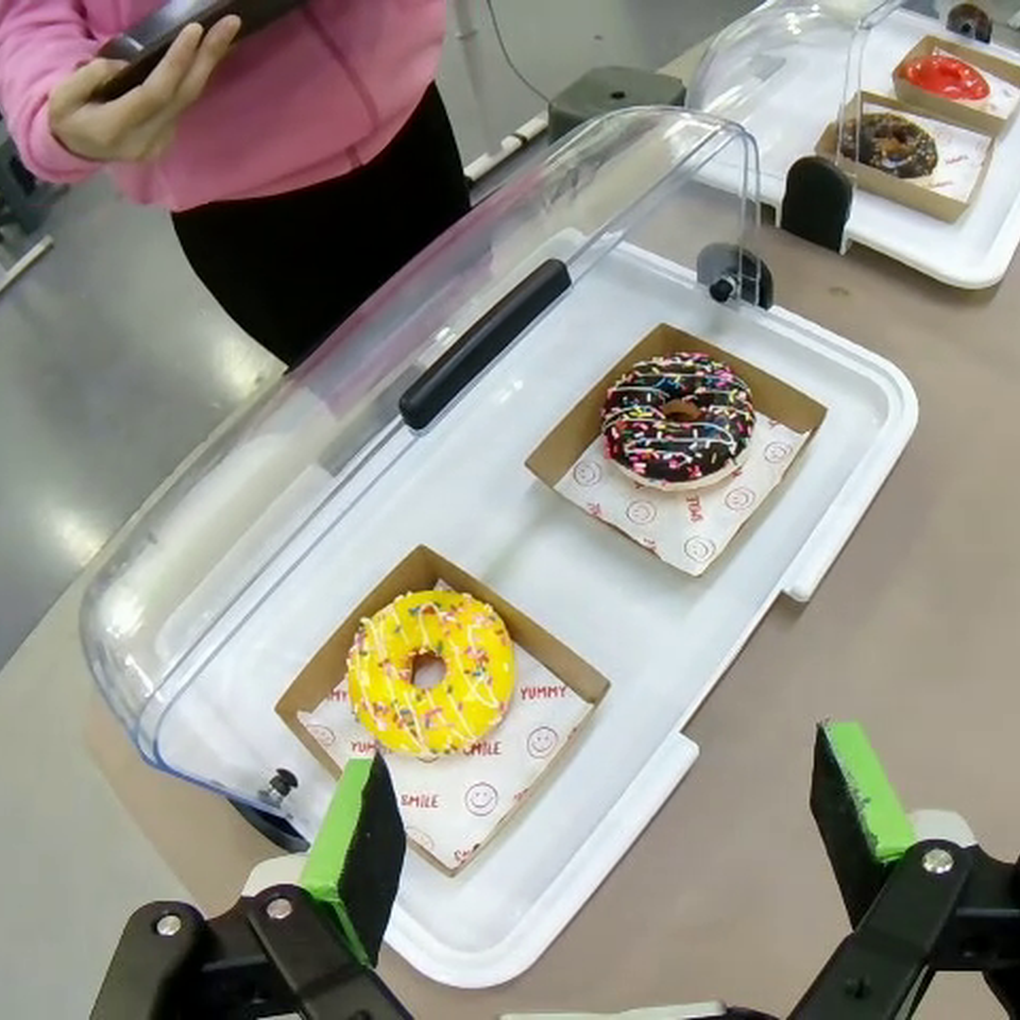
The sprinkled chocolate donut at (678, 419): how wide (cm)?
9.1 cm

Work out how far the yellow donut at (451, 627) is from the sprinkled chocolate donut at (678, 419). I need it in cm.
18.1 cm

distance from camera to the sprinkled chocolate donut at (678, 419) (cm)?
45.5 cm

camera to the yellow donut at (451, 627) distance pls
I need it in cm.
40.8 cm

